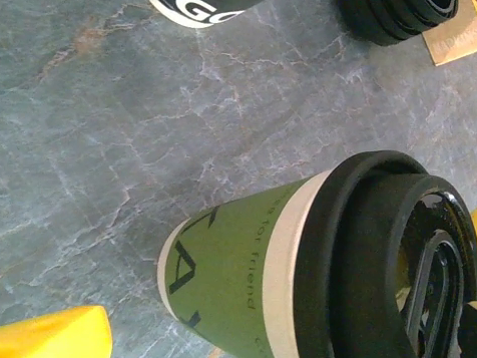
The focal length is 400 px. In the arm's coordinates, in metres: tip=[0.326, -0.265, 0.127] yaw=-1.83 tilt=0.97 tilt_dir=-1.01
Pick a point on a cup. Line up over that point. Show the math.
Cup: pixel (334, 278)
Going straight down, the gripper lands at: (106, 294)
Error right in the image ≈ 0.014 m
Error up in the image ≈ 0.011 m
Image right, in the arm's axes = (cos(yaw), sin(yaw)) = (cos(-1.83), sin(-1.83)) = (-0.256, -0.967)
Image up, in the arm's axes = (-sin(yaw), cos(yaw)) = (0.967, -0.256)
Move = error right · image right + error up · image up = 0.014 · (-0.256, -0.967) + 0.011 · (0.967, -0.256) = (0.007, -0.016) m
New position = tip + move = (0.326, -0.265) + (0.007, -0.016) = (0.333, -0.281) m
Length of the move = √(0.007² + (-0.016)²) = 0.017 m
Lined up already (within 0.02 m)? 0.017 < 0.02, so yes
